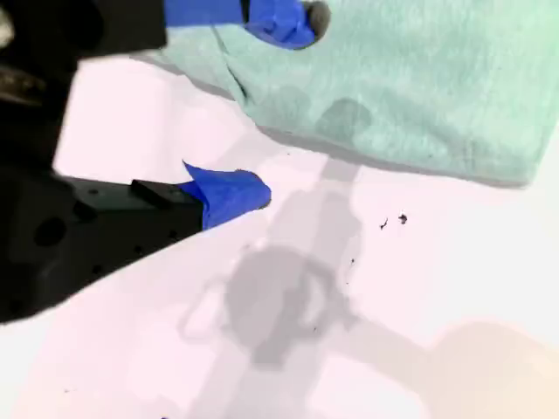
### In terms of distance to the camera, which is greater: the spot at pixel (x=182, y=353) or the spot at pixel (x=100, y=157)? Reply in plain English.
The spot at pixel (x=100, y=157) is further.

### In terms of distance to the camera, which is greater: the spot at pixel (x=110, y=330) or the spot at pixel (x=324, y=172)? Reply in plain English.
The spot at pixel (x=110, y=330) is further.

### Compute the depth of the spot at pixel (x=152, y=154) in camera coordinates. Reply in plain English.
About 20.2 centimeters from the camera.

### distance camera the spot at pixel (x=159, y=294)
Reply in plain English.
Maybe 18.4 centimeters.

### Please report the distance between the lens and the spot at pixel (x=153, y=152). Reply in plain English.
I'd say 20.2 centimeters.

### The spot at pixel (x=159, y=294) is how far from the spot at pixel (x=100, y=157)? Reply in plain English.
It's about 10.4 centimeters.

